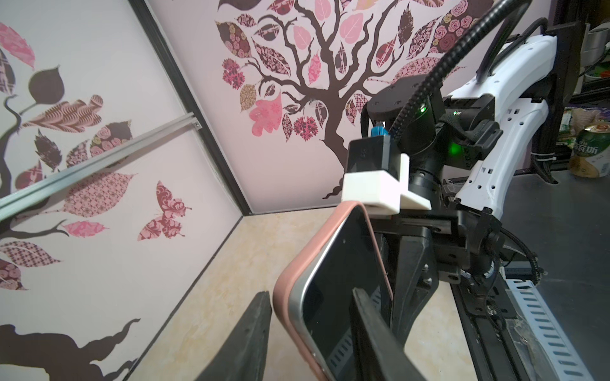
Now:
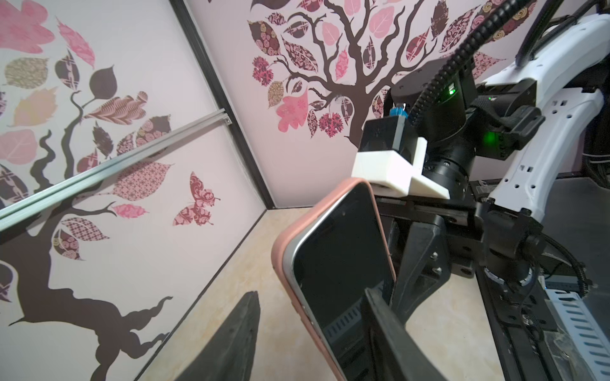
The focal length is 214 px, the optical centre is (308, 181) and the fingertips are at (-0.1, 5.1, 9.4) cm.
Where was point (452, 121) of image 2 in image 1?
[425, 136]
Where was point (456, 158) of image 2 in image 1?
[429, 168]
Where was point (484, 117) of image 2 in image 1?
[451, 131]
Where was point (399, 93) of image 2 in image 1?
[376, 109]
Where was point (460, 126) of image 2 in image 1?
[431, 140]
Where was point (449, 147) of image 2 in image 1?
[423, 159]
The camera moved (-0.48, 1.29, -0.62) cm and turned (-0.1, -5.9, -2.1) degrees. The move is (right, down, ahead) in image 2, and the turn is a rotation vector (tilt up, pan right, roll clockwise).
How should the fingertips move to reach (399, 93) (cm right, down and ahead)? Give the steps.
In image 1: (376, 109)
Lens distortion: small, but non-square pixels can throw off triangulation
Estimated depth ≈ 20.9 cm
Right of the camera ≈ 8.9 cm
Down from the camera ≈ -8.1 cm
From the fingertips = (right, down, depth) - fingertips = (8.9, -8.1, 20.9) - (-0.1, 5.1, 9.4) = (9.0, -13.2, 11.5) cm
Between the fingers? no
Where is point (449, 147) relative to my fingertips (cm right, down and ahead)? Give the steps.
In image 1: (423, 159)
Lens distortion: small, but non-square pixels can throw off triangulation
Estimated depth ≈ 22.1 cm
Right of the camera ≈ 14.6 cm
Down from the camera ≈ -3.2 cm
From the fingertips = (right, down, depth) - fingertips = (14.6, -3.2, 22.1) - (-0.1, 5.1, 9.4) = (14.7, -8.3, 12.7) cm
Between the fingers? no
